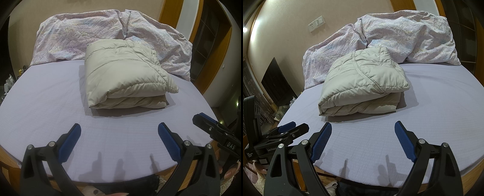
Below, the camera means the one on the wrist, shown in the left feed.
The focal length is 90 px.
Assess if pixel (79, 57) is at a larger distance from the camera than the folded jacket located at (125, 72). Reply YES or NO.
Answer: YES
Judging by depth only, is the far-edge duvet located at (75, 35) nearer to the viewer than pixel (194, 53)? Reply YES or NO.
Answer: YES
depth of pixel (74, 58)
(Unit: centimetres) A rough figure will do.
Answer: About 42 centimetres
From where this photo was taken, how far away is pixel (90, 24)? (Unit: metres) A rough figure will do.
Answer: About 0.36 metres
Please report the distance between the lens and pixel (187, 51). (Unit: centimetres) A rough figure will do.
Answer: About 52 centimetres
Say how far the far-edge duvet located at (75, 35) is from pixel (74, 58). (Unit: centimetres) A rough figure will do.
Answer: About 13 centimetres
